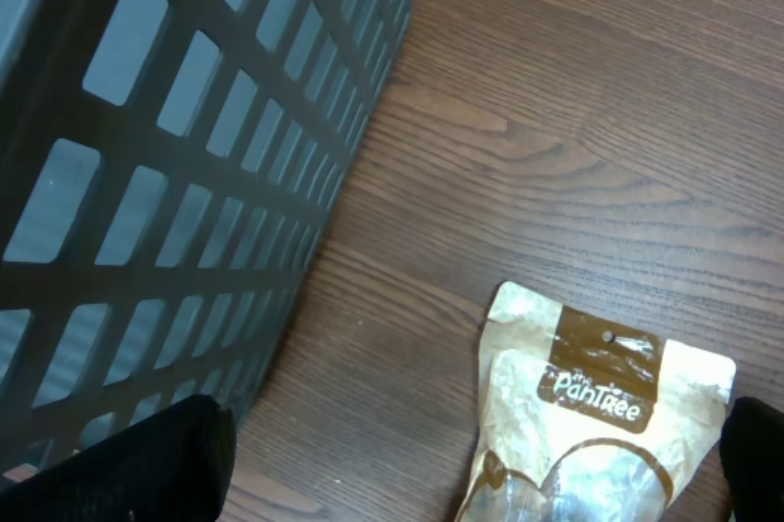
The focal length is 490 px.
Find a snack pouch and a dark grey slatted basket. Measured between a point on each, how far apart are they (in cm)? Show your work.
Snack pouch: pixel (604, 396), depth ≈ 30.0 cm
Dark grey slatted basket: pixel (179, 92), depth ≈ 12.3 cm
Difference across the image ≈ 20.5 cm
Depth difference = 30.0 - 12.3 = 17.7 cm
Straight-line distance = √(difference across the image² + depth difference²) = √(20.5² + 17.7²) = 27.1 cm
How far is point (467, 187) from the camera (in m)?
0.333
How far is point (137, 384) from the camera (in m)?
0.155
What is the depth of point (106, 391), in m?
0.140
